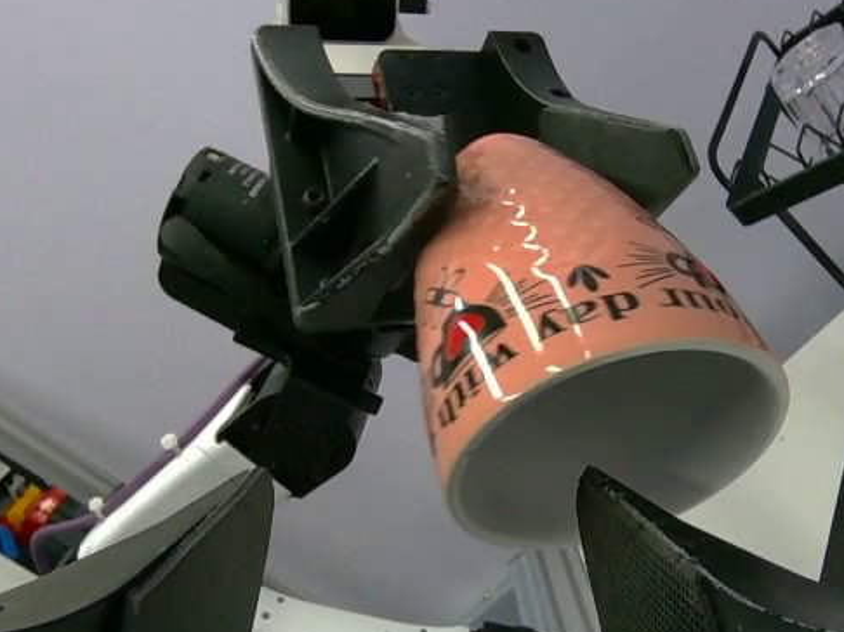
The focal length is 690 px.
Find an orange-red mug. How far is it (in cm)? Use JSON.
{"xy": [580, 344], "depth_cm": 10.7}
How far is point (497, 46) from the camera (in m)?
0.226
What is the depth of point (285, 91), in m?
0.190
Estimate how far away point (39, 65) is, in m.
0.575
